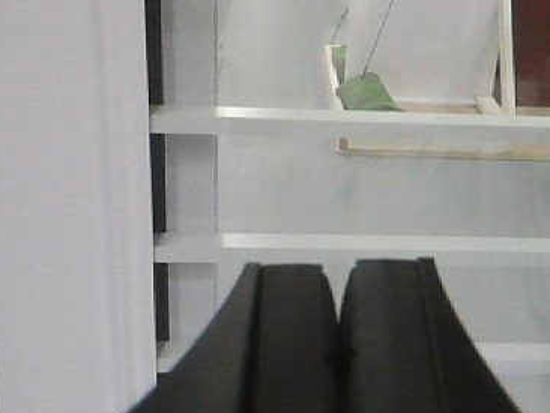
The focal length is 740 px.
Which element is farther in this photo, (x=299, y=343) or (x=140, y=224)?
(x=140, y=224)

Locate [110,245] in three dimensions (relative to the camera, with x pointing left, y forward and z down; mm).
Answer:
(70, 329, 16)

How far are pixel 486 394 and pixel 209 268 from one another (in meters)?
0.264

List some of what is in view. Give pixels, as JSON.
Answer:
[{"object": "barred glass", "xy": [549, 185]}]

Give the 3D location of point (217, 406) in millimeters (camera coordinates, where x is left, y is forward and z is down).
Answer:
(6, 83, 21)

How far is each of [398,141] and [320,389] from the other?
268 millimetres

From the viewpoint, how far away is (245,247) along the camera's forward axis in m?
0.359

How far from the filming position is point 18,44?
0.971ft

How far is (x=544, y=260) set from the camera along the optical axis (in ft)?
1.196

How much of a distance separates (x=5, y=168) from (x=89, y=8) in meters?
0.076

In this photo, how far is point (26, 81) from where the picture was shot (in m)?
0.302

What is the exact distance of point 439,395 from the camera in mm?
84

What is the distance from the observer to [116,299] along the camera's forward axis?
0.340m

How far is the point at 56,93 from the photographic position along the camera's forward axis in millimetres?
305

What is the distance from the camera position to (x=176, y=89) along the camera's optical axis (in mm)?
344

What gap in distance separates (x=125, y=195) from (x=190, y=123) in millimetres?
48

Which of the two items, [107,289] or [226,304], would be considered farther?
[107,289]
